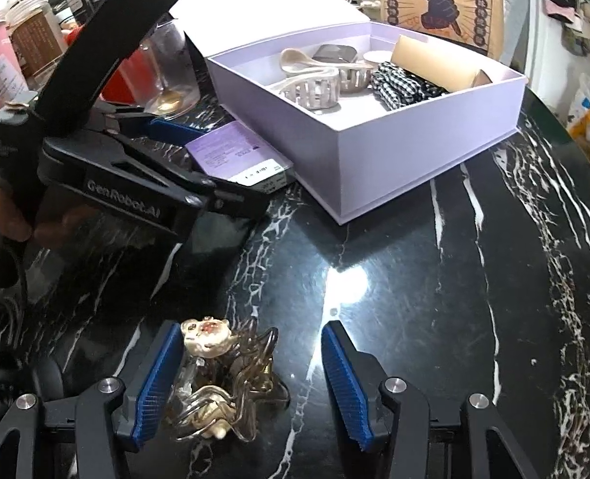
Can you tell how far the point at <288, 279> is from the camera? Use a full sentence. The point at <288, 279> lies at roughly 0.150 metres from the camera.
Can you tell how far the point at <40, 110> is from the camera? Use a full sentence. The point at <40, 110> lies at roughly 0.085 metres from the camera.
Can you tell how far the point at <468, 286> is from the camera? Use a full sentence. The point at <468, 286> lies at roughly 0.134 metres from the camera.
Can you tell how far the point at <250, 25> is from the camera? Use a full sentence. The point at <250, 25> lies at roughly 0.279 metres from the camera.
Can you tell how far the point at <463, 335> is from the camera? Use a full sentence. The point at <463, 335> lies at roughly 0.119 metres from the camera.
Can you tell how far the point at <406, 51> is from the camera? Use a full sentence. The point at <406, 51> lies at roughly 0.241 metres from the camera.
